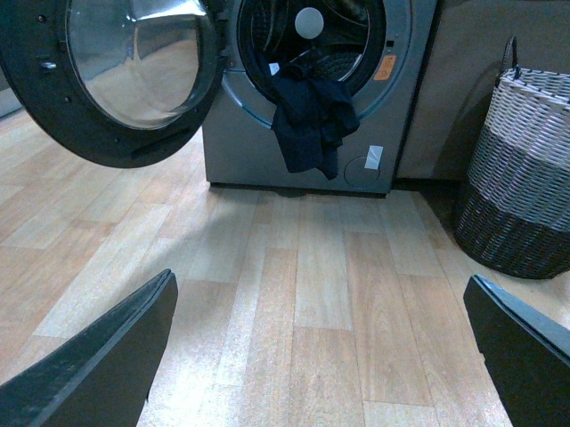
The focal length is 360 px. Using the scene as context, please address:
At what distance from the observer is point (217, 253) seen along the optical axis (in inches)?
37.12

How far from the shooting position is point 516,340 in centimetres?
8.2

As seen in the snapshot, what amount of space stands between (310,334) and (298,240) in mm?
319

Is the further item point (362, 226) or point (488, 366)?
point (362, 226)

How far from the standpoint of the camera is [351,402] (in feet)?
2.039

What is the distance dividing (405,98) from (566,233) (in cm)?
51.0

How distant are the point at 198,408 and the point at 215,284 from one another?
0.996 feet

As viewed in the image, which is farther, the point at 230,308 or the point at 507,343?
the point at 230,308

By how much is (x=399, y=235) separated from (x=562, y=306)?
422mm

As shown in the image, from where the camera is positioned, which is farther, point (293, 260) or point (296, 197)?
point (296, 197)

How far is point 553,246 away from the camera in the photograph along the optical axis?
33.01 inches

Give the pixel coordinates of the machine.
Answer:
(240, 152)

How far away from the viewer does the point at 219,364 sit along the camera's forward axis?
0.673 metres

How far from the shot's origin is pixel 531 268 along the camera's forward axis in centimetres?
89.0

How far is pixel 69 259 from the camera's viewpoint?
2.925 ft

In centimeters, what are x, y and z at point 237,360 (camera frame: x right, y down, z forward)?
(-9.2, 27.4, 68.3)

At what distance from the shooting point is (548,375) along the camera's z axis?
7.4 centimetres

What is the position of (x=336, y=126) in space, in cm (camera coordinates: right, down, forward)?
(13.8, -24.8, 95.7)
